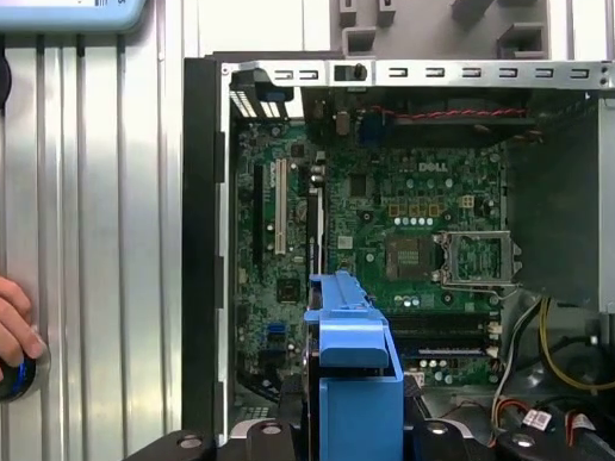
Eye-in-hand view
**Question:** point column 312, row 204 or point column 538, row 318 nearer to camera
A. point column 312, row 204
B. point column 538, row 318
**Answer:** A

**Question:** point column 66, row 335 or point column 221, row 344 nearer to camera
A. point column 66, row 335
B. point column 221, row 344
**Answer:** B

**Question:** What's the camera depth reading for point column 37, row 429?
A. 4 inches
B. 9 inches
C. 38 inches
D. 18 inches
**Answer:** D

